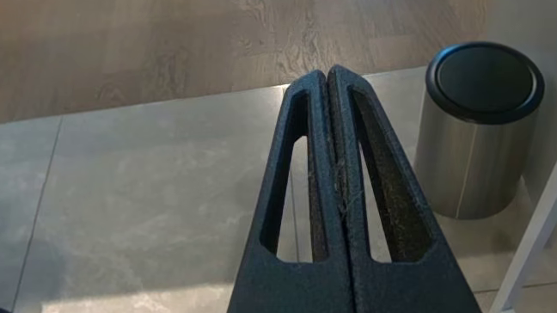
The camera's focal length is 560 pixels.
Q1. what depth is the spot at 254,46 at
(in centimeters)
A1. 151.9 cm

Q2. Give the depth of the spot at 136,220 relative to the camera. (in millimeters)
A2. 1236 mm

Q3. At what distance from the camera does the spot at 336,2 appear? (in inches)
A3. 62.5 in

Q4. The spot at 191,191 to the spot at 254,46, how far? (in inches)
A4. 19.0 in

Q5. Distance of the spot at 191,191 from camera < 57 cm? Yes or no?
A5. no

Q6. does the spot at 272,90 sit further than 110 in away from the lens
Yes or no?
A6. no

